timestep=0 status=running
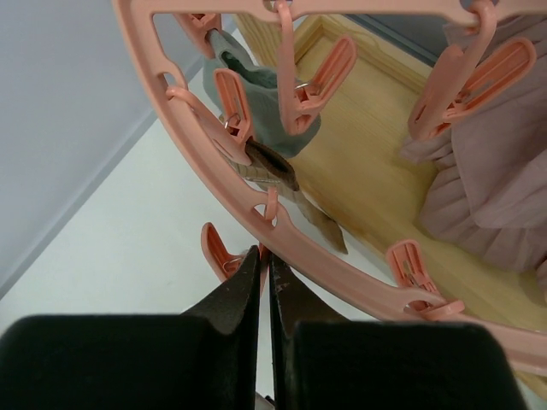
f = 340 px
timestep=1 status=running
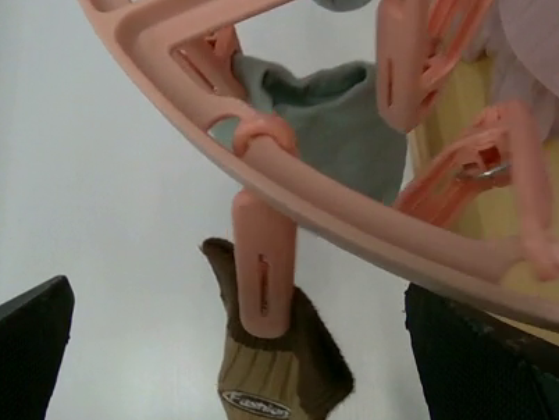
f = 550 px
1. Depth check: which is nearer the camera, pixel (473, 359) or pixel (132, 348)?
pixel (473, 359)
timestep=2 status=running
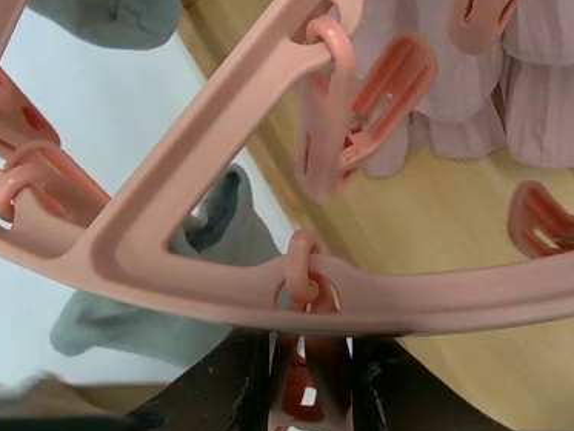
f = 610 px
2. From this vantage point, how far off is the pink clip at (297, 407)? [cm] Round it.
roughly 12 centimetres
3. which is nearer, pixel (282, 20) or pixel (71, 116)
pixel (282, 20)
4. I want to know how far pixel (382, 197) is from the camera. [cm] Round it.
roughly 51 centimetres
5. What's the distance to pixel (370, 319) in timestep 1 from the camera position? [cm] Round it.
roughly 50 centimetres
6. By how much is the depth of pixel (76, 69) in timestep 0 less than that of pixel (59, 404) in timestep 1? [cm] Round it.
10 centimetres
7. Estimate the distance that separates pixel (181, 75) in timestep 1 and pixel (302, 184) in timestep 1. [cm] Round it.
roughly 4 centimetres
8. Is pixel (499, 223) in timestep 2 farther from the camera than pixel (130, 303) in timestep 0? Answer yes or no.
no
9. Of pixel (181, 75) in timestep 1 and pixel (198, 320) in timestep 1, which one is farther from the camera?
pixel (198, 320) in timestep 1
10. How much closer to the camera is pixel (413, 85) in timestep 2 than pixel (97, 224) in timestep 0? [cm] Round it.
48 centimetres
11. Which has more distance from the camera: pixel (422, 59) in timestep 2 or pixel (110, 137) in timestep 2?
pixel (110, 137) in timestep 2
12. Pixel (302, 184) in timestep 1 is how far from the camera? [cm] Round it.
roughly 10 centimetres
